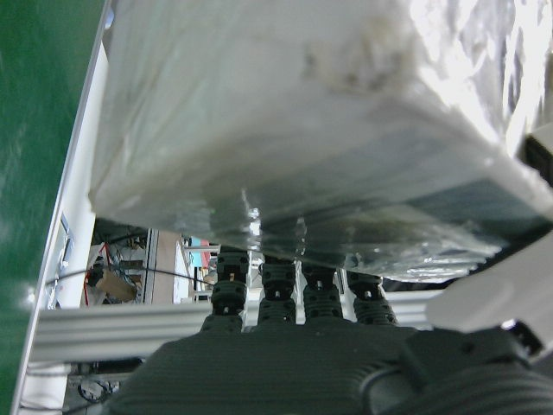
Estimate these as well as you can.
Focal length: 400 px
The box at 285,130 lies at a distance from point 326,367 of about 2.0 inches.
The box at 285,130 is at a depth of 3.1 inches.
The estimated distance from point 207,35 to point 219,232 is 2.2 inches.
Looking through the camera, point 347,36 is about 2.9 inches away.
